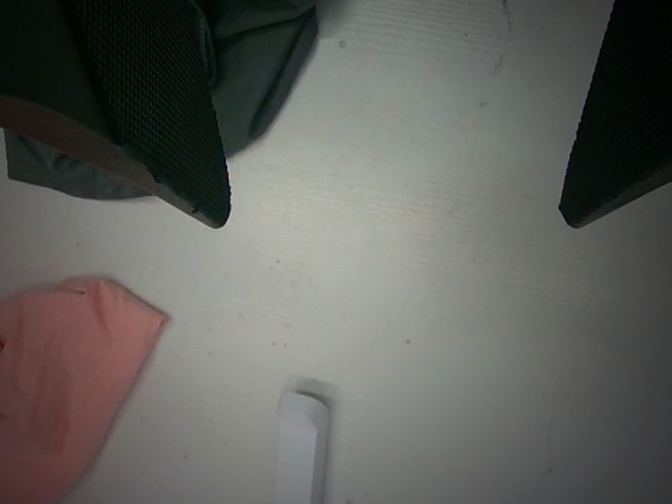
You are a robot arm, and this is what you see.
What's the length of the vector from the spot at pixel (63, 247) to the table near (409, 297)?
approx. 26.9 cm

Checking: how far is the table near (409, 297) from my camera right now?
approx. 35.4 cm

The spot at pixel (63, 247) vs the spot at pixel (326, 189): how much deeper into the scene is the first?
approx. 7.4 cm

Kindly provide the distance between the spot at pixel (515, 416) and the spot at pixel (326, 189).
approx. 19.0 cm

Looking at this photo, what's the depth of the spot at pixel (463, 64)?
approx. 32.2 cm

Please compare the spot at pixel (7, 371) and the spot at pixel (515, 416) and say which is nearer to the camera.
the spot at pixel (515, 416)

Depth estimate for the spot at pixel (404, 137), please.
approx. 33.9 cm

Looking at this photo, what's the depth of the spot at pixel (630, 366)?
approx. 31.7 cm

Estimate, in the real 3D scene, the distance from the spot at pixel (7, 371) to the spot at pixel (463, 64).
approx. 39.3 cm

